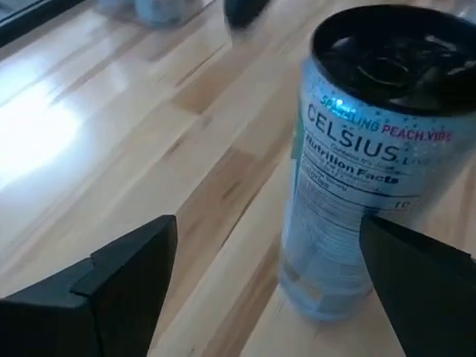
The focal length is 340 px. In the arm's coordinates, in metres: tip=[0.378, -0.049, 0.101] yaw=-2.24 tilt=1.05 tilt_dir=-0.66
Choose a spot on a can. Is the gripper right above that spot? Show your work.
Can: at (365, 160)
Spot straight below the gripper: (266, 329)
Error right in the picture ≈ 0.025 m
Error up in the picture ≈ 0.008 m
Picture right, in the arm's axes = (cos(yaw), sin(yaw)) = (cos(-2.24), sin(-2.24)) = (-0.620, -0.784)
Picture up, in the arm's axes = (-sin(yaw), cos(yaw)) = (0.784, -0.620)
Move = error right × picture right + error up × picture up = 0.025 × (-0.620, -0.784) + 0.008 × (0.784, -0.620) = (-0.009, -0.025) m
Goal = tip + move = (0.378, -0.049) + (-0.009, -0.025) = (0.369, -0.074) m
Length of the move = √((-0.009)² + (-0.025)²) = 0.027 m
Lined up (within 0.02 m)? 0.027 ≥ 0.02, so no
